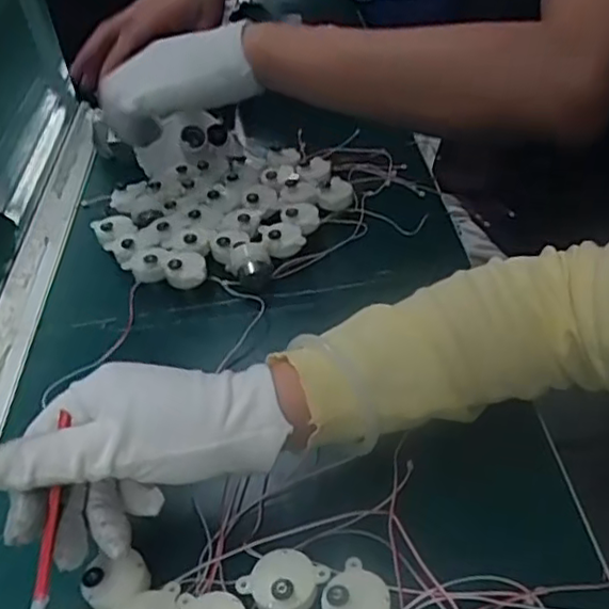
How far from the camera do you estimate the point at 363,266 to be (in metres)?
0.556

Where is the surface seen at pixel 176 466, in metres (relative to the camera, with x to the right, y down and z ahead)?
(-0.059, 0.075, 0.313)

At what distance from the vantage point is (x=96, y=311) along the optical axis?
549 millimetres

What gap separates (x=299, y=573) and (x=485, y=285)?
0.185m

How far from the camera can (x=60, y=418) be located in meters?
0.315

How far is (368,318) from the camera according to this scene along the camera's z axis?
1.222ft

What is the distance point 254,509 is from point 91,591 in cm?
9.8

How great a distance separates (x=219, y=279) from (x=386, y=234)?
147 mm

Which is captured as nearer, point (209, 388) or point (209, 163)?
point (209, 388)

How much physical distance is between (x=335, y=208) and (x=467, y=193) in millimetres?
283

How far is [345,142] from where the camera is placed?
68.3 cm

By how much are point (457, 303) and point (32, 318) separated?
34.8 cm

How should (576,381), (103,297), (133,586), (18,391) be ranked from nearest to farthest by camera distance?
(133,586) → (576,381) → (18,391) → (103,297)

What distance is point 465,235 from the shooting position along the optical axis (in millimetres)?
835

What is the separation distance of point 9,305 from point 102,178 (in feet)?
0.584

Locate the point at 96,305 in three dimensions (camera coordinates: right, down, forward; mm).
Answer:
(-166, 1, 557)

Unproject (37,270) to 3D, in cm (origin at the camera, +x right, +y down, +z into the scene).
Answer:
(-22.9, -2.9, 60.4)

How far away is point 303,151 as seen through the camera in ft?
2.217

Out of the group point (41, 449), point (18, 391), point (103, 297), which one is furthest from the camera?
point (103, 297)

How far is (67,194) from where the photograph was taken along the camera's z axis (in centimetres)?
69.5

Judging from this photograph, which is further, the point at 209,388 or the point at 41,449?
the point at 209,388

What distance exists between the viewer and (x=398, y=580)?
34.3 centimetres

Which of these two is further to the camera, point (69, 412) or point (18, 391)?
point (18, 391)
